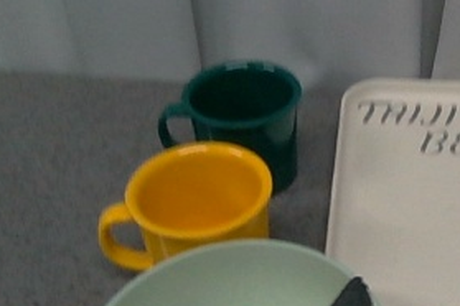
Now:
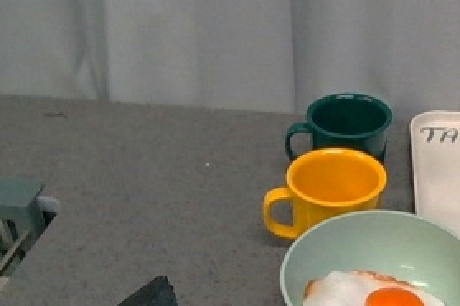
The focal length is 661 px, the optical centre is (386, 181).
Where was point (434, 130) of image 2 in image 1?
[375, 105]
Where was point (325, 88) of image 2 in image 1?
[236, 50]
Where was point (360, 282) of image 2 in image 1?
out of view
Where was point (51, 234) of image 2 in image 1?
out of view
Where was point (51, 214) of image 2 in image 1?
out of view
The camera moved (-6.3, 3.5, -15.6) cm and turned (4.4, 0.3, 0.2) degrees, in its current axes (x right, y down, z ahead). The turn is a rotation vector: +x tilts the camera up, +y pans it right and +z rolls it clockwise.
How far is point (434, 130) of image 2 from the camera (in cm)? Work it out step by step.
Same point in image 1: (375, 105)
Lens distortion: small
Corrected for the turn = (375, 105) rotated by (-4.4, -0.3, -0.2) degrees = (371, 156)
Disparity in x = 371 - 434 = -63 px
Pixels from centre = 371 - 386 = -15 px
Depth = (focal length * move right - pixels from centre * move ahead) / disparity = (661 * (-6.3) - (-15) * (-15.6)) / (-63) = (-4164.3 - 234) / (-63) = -4398.3 / (-63) = 69.8 cm
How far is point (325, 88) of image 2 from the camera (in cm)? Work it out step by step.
Same point in image 1: (236, 50)
Lens distortion: small
Corrected for the turn = (236, 50) rotated by (-4.4, -0.3, -0.2) degrees = (234, 102)
Disparity in x = 234 - 325 = -91 px
Pixels from centre = 234 - 386 = -152 px
Depth = (focal length * move right - pixels from centre * move ahead) / disparity = (661 * (-6.3) - (-152) * (-15.6)) / (-91) = (-4164.3 - 2371.2) / (-91) = -6535.5 / (-91) = 71.8 cm
